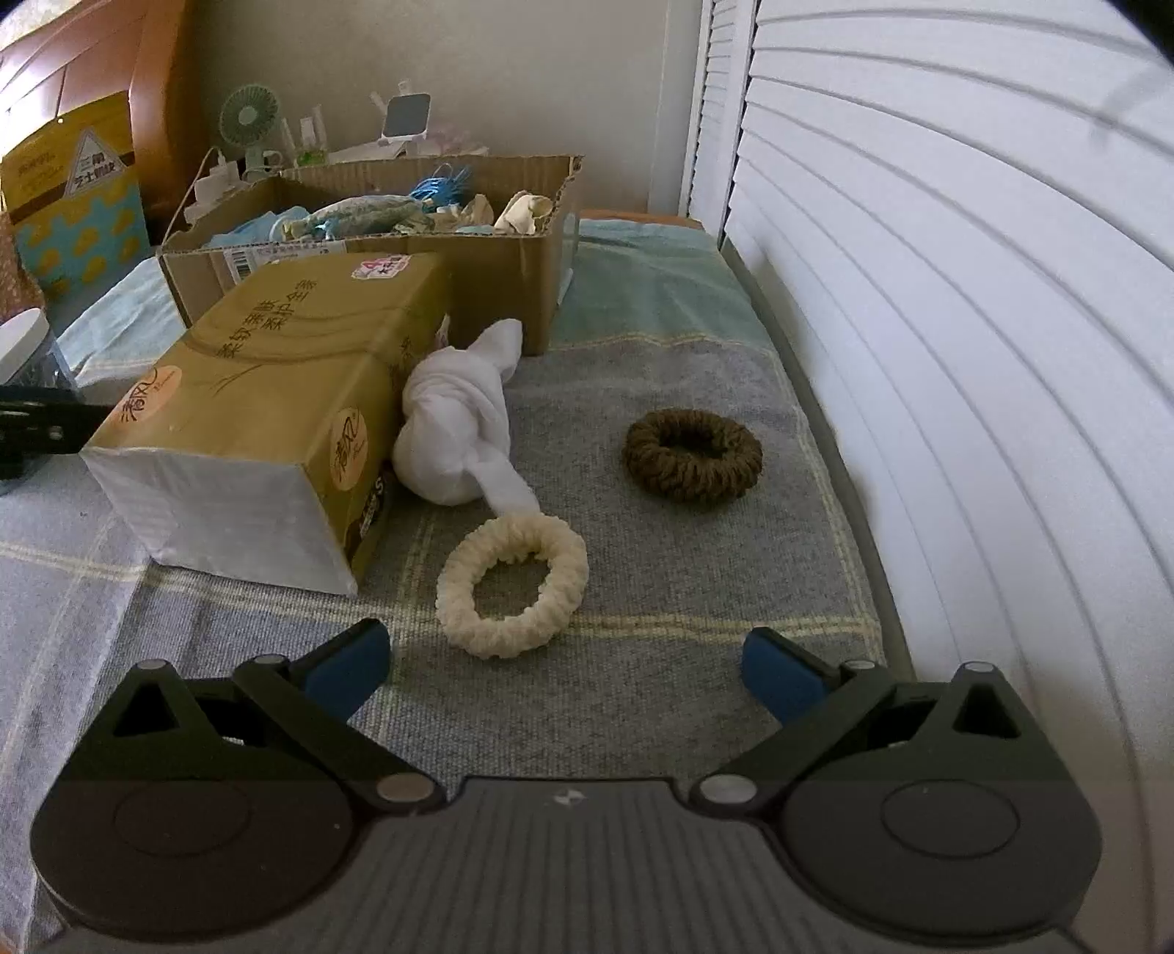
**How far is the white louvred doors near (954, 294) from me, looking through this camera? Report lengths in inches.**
5 inches.

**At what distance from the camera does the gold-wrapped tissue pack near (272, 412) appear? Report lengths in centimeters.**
13 centimeters.

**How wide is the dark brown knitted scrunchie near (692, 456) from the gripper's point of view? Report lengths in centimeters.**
5 centimeters.

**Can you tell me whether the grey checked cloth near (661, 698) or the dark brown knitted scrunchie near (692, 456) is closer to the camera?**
The grey checked cloth.

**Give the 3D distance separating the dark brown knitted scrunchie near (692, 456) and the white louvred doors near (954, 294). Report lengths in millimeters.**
110 millimeters.

